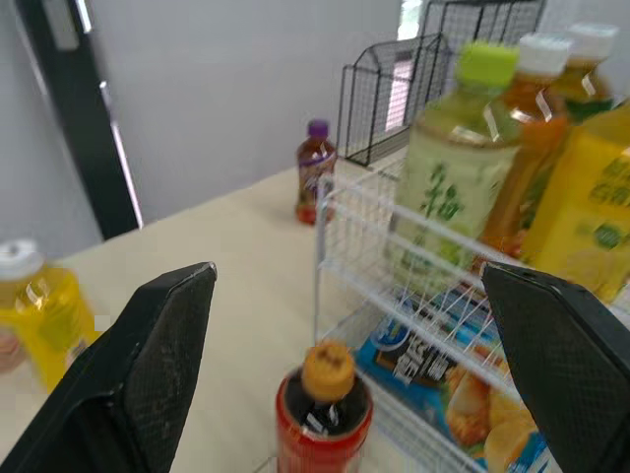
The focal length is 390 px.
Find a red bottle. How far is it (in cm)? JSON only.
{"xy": [316, 153], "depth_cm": 53.7}
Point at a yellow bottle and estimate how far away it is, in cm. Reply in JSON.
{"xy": [44, 309], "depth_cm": 29.4}
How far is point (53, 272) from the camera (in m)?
0.308
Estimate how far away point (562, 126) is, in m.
0.240
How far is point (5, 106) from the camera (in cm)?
52.6
